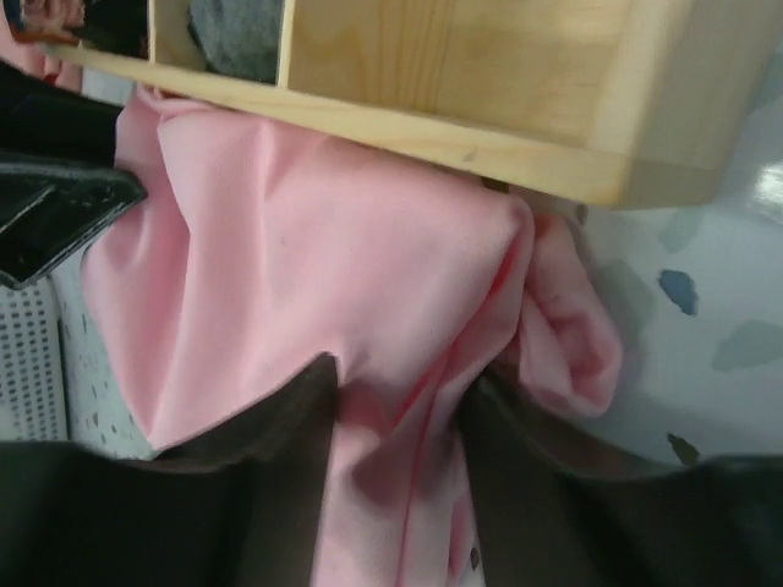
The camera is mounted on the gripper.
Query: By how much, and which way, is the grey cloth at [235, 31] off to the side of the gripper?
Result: 4.5 cm left
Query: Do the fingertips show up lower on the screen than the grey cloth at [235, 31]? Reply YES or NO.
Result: YES
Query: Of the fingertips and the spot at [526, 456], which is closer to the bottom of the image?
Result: the spot at [526, 456]
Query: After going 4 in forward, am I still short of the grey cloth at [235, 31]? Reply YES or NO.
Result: NO
